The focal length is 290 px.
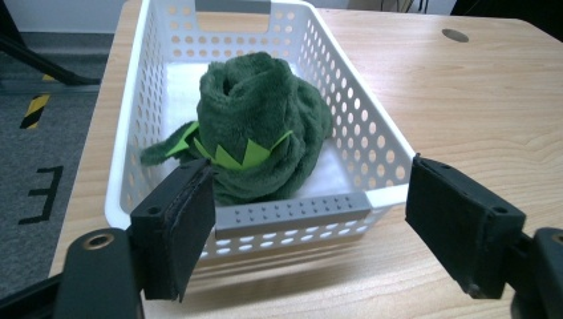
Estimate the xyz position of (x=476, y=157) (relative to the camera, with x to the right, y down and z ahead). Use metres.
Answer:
(0.206, -0.002, 0.303)

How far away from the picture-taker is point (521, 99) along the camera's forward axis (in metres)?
0.398

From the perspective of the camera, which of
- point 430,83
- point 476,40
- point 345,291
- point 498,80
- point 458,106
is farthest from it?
point 476,40

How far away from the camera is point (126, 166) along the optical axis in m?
0.162

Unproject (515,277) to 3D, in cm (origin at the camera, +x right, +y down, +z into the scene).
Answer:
(5.5, 2.7, 6.7)

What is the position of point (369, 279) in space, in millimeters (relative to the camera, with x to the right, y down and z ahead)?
(62, 85, 203)

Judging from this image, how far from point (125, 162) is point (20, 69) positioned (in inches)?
56.38

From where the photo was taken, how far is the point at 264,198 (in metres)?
0.216

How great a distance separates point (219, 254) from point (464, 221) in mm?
157

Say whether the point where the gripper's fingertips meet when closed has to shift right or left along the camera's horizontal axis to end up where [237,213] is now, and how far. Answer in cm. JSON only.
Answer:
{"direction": "left", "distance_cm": 3.3}

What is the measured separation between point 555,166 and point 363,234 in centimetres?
25.5

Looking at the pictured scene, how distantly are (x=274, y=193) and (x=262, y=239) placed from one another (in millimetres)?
39

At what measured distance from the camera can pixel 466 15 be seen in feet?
4.193

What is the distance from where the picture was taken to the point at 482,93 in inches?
15.42

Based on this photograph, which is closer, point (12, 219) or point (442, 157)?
point (442, 157)

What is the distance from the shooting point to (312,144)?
234mm

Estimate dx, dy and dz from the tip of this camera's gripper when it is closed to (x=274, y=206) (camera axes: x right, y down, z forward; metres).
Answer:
(-0.014, 0.018, 0.044)

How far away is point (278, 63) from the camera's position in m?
0.189

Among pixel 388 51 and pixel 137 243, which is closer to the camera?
pixel 137 243

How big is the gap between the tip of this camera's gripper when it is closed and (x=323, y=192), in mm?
134

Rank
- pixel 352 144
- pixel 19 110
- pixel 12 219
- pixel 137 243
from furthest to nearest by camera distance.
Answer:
pixel 19 110 > pixel 12 219 > pixel 352 144 > pixel 137 243

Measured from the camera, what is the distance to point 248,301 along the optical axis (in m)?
0.184

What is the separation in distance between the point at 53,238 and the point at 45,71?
662 millimetres

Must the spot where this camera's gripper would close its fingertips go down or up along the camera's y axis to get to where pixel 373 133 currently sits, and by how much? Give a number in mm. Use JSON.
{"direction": "up", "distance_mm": 27}

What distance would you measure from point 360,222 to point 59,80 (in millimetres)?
1317

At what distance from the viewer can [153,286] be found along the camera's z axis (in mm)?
70

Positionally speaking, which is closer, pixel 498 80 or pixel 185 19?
pixel 185 19
